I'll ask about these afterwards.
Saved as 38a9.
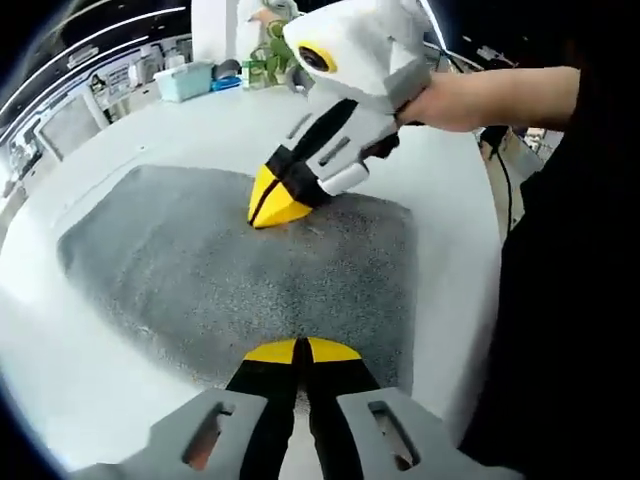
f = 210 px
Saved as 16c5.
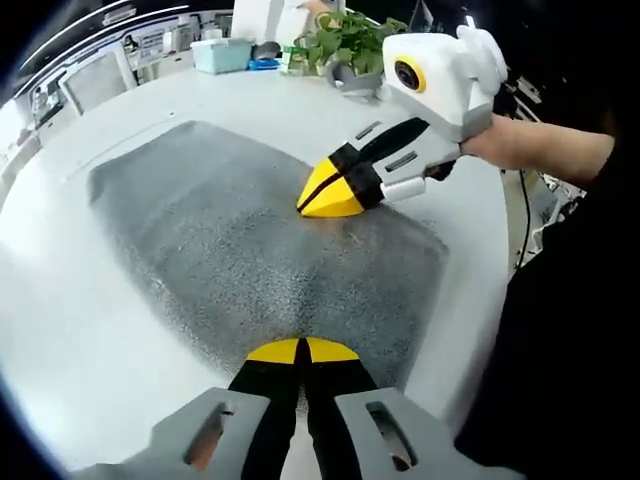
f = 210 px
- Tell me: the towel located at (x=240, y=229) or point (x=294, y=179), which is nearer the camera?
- the towel located at (x=240, y=229)
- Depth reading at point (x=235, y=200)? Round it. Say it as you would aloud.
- seventeen centimetres
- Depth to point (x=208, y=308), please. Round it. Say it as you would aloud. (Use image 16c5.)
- twelve centimetres
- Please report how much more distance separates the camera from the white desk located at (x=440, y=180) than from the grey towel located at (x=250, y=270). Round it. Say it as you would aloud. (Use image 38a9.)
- twelve centimetres
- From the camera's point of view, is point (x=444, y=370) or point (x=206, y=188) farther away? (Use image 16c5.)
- point (x=206, y=188)
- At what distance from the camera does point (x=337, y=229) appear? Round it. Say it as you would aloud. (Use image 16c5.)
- seventeen centimetres
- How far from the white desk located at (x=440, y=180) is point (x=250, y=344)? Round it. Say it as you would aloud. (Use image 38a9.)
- thirty-two centimetres
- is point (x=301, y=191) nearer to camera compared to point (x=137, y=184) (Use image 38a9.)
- yes
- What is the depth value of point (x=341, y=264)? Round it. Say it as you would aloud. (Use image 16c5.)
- fifteen centimetres
